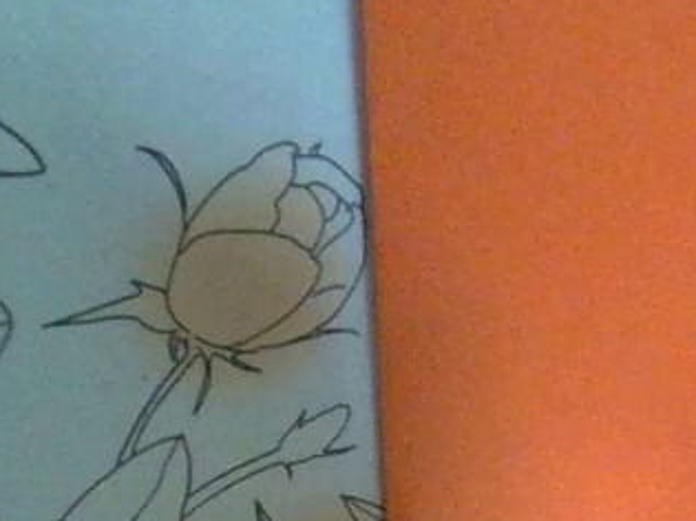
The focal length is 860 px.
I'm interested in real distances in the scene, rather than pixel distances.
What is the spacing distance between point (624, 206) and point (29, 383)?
0.06m

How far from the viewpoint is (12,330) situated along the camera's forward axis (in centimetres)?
6.4

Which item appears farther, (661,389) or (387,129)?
(661,389)

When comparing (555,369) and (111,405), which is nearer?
(111,405)

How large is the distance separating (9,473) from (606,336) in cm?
6.0

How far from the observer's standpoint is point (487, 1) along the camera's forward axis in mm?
79

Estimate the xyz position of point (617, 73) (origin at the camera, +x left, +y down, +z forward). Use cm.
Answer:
(-2.7, -1.8, 8.7)

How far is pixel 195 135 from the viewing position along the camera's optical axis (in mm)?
69

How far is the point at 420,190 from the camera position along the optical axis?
79 mm

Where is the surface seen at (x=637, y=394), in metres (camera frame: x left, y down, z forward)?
(-0.033, 0.015, 0.096)

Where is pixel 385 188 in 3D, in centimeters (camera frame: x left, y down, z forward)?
(-0.3, -0.6, 7.7)

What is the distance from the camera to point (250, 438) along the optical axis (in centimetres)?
7.5

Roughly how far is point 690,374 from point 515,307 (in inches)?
1.15

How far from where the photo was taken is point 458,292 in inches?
3.23

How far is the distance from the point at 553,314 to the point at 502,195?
0.01 metres

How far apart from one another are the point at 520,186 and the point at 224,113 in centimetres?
3.0

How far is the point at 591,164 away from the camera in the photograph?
87mm

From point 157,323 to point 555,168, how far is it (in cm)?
4.1

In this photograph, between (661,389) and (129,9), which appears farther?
(661,389)

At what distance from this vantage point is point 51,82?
64mm

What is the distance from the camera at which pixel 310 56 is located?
73mm
